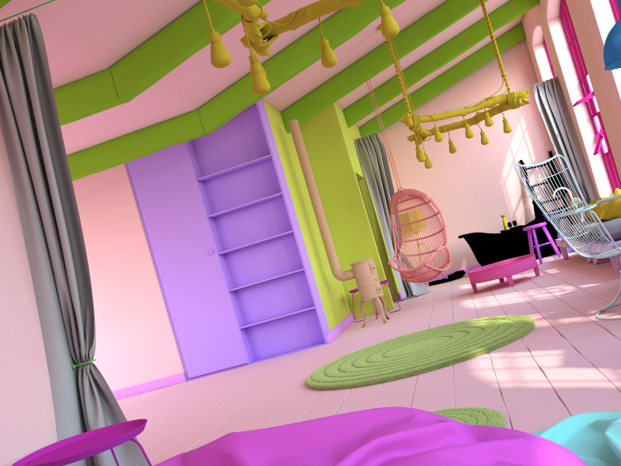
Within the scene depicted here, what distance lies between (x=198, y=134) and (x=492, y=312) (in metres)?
3.63

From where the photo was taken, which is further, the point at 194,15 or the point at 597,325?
the point at 194,15

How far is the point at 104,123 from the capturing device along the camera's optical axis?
7.19m

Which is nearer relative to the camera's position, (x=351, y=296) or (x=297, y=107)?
(x=297, y=107)

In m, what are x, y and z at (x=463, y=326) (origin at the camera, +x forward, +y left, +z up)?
(6.11, -1.34, -0.81)

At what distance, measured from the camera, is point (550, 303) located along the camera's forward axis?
6395 mm

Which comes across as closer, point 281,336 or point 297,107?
point 281,336

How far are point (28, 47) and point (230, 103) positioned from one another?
3761mm

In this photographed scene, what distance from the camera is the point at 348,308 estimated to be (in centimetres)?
1028

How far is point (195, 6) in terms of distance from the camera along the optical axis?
5562mm

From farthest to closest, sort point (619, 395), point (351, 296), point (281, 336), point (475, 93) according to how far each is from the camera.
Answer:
point (475, 93) → point (351, 296) → point (281, 336) → point (619, 395)

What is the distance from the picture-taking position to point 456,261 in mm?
13294

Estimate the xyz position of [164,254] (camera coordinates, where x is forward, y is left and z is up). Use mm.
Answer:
(8616, 1796, -264)

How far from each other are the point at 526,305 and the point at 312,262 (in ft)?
9.51

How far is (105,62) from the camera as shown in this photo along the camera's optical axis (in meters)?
5.61

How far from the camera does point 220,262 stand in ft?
27.9

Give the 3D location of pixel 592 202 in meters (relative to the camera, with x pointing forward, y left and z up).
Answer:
(9.27, -3.69, 0.39)

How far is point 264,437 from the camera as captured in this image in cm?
205

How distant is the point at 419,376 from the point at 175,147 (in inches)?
195

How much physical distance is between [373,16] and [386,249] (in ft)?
17.1

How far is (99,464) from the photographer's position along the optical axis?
12.0 feet

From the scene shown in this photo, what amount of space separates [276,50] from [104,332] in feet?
13.5

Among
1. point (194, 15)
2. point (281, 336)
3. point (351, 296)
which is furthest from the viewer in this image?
point (351, 296)
